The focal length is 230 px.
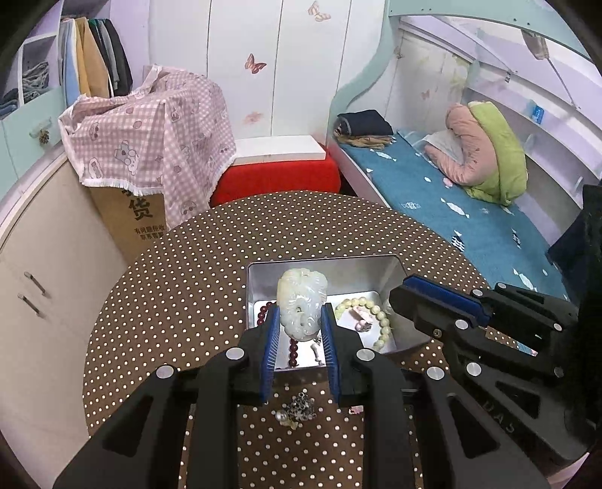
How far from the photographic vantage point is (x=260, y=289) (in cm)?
22.9

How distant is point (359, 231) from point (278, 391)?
24.6 cm

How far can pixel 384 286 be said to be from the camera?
24.5cm

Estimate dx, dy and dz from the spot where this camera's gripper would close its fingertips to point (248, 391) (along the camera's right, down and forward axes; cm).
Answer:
(-1.7, 1.1, -6.5)

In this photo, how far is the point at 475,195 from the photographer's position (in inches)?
41.78

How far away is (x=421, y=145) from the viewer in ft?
4.423

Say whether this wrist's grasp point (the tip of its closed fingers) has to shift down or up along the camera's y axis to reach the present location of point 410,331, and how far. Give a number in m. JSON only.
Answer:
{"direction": "down", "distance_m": 0.038}

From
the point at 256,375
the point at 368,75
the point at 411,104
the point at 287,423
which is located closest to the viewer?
the point at 256,375

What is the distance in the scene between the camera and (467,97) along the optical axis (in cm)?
124.4

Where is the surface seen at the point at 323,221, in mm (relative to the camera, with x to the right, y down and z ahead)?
(32, -46, 349)

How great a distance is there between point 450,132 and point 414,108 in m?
0.403

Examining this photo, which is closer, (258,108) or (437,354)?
(437,354)

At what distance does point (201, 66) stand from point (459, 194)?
1.650 meters

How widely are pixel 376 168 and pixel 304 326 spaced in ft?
3.775

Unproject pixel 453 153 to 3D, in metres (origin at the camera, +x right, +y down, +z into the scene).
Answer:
(0.934, -0.611, 1.126)

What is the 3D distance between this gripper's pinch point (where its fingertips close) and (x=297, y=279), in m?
0.020

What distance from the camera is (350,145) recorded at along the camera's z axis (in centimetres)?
127.7

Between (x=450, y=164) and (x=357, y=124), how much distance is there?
0.621 m

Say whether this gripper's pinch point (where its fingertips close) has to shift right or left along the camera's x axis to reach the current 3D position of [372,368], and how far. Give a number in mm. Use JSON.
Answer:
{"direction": "right", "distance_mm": 25}

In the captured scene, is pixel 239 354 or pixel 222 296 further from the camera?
pixel 222 296

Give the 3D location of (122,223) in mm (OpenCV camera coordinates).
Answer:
(-776, -125, 783)

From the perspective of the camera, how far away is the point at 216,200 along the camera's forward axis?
1.190 meters

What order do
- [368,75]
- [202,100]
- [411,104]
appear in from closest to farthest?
[202,100] < [368,75] < [411,104]

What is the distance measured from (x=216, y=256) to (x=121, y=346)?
0.558 feet

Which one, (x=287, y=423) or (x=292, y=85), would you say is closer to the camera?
(x=287, y=423)

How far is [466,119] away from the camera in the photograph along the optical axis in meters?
0.975

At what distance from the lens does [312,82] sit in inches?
46.24
